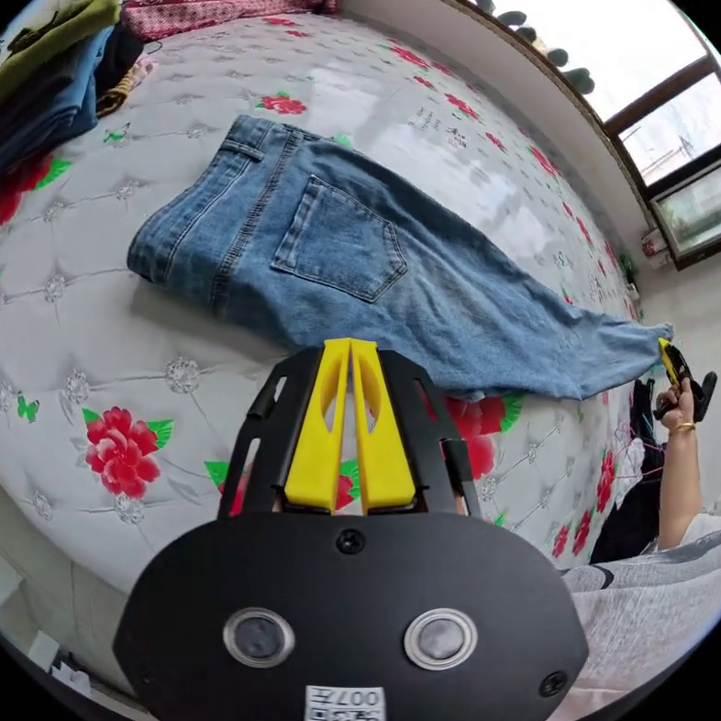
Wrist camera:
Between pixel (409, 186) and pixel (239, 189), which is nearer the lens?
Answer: pixel (239, 189)
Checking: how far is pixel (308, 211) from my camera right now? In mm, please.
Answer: 231 millimeters
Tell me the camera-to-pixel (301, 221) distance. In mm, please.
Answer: 226 millimeters
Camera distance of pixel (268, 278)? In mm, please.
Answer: 193 millimeters
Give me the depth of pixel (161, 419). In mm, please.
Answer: 181 millimeters
